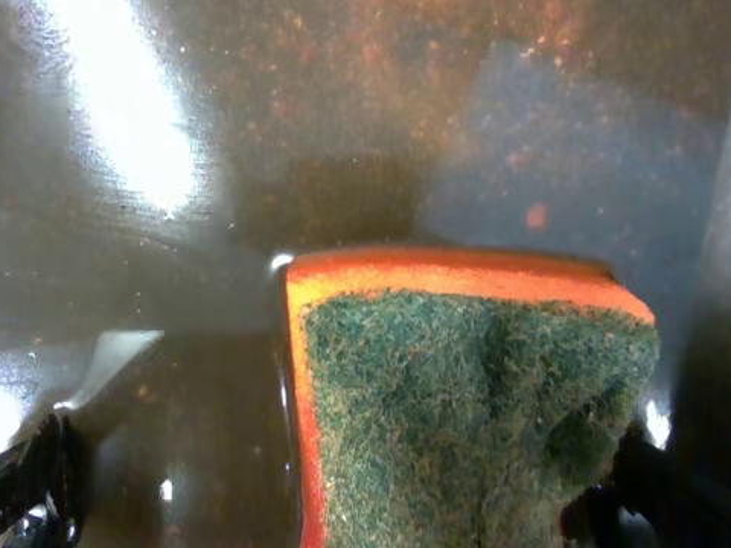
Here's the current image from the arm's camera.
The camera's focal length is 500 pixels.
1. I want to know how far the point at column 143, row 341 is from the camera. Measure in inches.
Roughly 3.7 in from the viewpoint.
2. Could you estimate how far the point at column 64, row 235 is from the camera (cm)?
The camera is 9.0 cm from the point at column 64, row 235.
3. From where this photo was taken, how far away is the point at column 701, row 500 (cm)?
Depth: 6.8 cm.
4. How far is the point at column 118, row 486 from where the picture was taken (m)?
It's 0.096 m away.
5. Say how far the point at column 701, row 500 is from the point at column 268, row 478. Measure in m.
They're about 0.071 m apart.
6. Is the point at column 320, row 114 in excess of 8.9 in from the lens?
no
